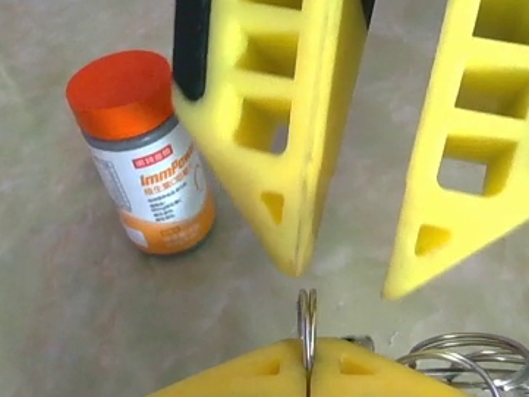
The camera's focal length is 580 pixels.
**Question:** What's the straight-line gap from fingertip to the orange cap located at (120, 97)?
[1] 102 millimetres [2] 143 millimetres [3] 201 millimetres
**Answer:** 3

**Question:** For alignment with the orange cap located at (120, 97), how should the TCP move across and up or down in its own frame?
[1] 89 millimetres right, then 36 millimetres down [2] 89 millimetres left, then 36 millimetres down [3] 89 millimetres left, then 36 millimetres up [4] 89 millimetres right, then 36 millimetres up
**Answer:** 2

